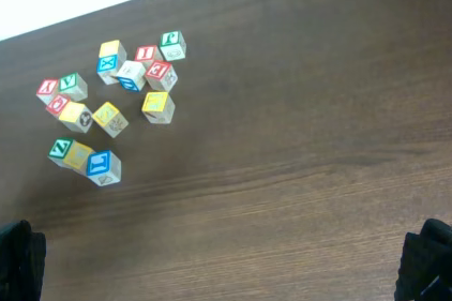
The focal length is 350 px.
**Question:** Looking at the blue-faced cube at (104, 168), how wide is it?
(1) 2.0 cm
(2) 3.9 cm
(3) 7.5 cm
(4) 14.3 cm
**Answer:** 2

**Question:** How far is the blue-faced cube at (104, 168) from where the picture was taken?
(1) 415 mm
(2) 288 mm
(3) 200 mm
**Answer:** 1

